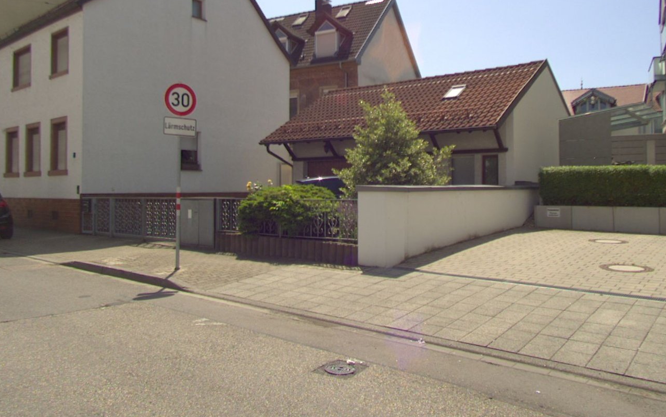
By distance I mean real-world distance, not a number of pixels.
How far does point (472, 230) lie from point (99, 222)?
1055 centimetres

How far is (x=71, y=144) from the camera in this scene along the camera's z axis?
16359 millimetres

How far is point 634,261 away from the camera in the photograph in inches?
334

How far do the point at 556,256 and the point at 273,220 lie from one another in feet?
17.7

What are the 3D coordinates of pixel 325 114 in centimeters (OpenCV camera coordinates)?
(-29, -347, 1956)

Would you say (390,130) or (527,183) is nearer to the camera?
(390,130)

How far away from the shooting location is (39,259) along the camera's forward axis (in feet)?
38.1

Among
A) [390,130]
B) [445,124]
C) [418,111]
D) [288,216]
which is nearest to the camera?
[288,216]

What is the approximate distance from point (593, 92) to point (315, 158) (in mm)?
36779

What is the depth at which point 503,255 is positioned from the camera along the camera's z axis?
9.36 m

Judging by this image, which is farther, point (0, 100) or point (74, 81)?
point (0, 100)

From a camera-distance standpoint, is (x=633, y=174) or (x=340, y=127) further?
(x=340, y=127)

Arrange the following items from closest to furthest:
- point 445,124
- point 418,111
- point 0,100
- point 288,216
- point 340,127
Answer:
1. point 288,216
2. point 445,124
3. point 418,111
4. point 340,127
5. point 0,100

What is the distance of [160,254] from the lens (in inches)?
432

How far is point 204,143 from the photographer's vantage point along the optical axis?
65.2 feet

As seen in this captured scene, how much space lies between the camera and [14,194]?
19.4 meters

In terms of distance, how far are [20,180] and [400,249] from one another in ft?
52.8

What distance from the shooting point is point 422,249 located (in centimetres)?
992

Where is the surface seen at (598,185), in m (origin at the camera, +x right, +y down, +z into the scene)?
(6.85, -0.58, 13.29)

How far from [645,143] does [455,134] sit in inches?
433

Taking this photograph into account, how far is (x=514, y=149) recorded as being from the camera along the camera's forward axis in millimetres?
14979

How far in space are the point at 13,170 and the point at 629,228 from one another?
2077 centimetres

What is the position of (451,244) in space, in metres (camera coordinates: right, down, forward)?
(2.47, 0.72, 10.83)
